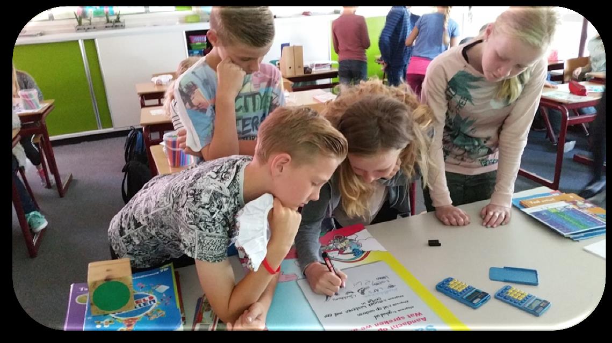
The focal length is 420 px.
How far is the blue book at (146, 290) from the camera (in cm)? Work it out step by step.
Endpoints: (85, 314), (182, 315)
True size ~ 17.2 cm
Size in the image = sqrt((182 - 85)**2 + (315 - 314)**2) = 97 px
Distance = focal length * true size / size in the image = 420 * 17.2 / 97 = 74.5 cm
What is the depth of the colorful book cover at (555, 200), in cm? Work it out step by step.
Endpoints: (520, 204), (579, 196)
True size ~ 16.5 cm
Size in the image = sqrt((579 - 520)**2 + (204 - 196)**2) = 60 px
Distance = focal length * true size / size in the image = 420 * 16.5 / 60 = 115.5 cm
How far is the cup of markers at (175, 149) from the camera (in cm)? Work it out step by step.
Endpoints: (170, 131), (183, 167)
True size ~ 14.7 cm
Size in the image = sqrt((183 - 170)**2 + (167 - 131)**2) = 38 px
Distance = focal length * true size / size in the image = 420 * 14.7 / 38 = 162.5 cm
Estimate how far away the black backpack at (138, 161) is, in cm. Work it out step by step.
Endpoints: (132, 128), (128, 201)
True size ~ 32.3 cm
Size in the image = sqrt((132 - 128)**2 + (201 - 128)**2) = 73 px
Distance = focal length * true size / size in the image = 420 * 32.3 / 73 = 185.8 cm
